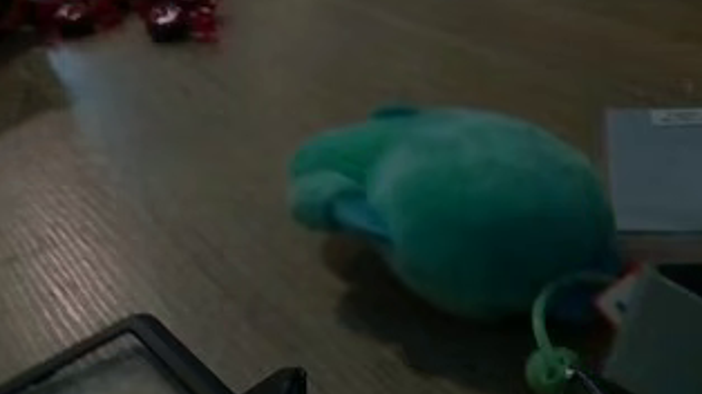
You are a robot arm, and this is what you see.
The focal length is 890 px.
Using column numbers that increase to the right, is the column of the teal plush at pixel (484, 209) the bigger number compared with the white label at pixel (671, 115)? No.
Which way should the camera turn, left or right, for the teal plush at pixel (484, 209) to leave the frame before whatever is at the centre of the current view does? Left.
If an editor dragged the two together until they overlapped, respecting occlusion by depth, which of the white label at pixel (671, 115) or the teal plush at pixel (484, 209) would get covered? The white label.
